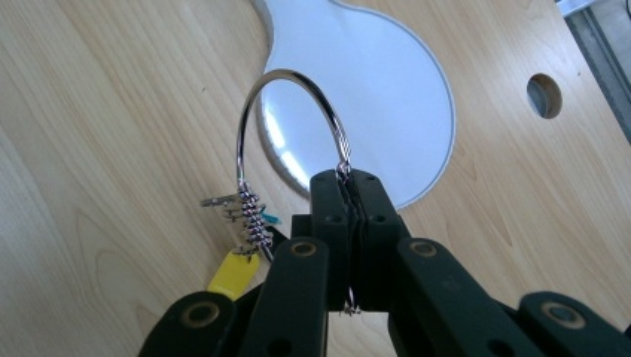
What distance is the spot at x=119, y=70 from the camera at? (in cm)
21.7 centimeters
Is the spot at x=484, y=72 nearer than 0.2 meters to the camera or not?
no
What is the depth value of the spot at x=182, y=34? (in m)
0.232 meters
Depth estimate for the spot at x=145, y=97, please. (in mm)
220 millimeters
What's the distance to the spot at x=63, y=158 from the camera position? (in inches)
7.9 inches
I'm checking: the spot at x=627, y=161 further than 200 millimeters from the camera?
yes
